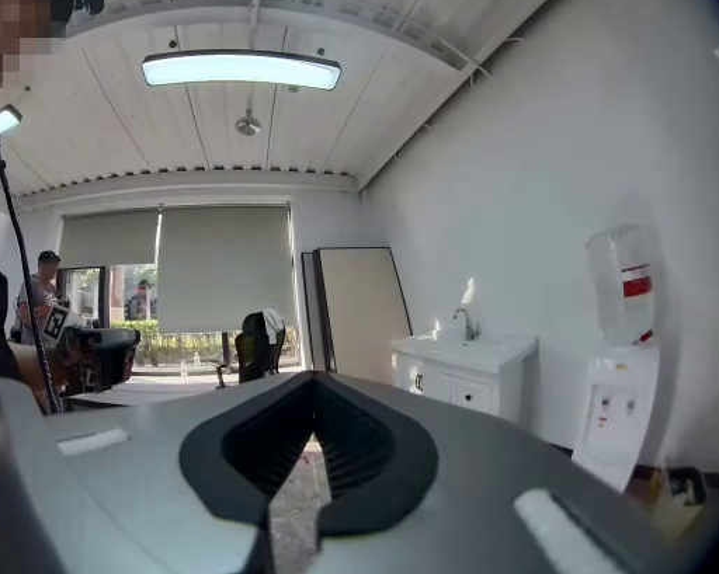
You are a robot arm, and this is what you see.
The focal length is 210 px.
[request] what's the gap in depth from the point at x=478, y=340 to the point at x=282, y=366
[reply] 90 cm
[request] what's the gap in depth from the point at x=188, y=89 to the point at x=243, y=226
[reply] 150 cm
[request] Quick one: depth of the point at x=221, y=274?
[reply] 223 cm
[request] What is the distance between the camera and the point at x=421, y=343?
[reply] 182 cm
